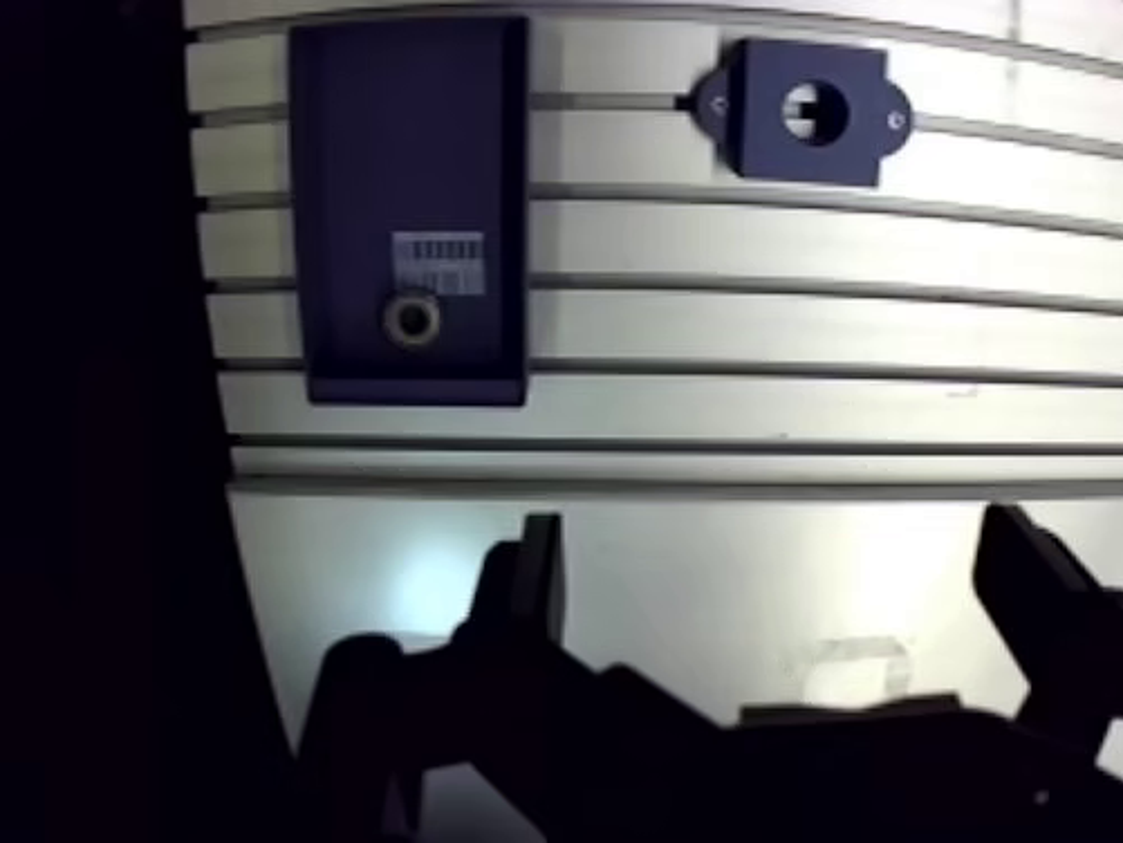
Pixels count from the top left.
> Now find how far the housing at <864, 117> is from the bearing at <415, 317>. Answer in cm. A rough figure will do.
27 cm
> Now find how far the blue tray at <406, 137> is from the small white label at <442, 254>. Answer in cm. A rough figure will do.
7 cm
> How long is the small white label at <442, 254> please? Answer in cm. A rough figure will do.
5 cm
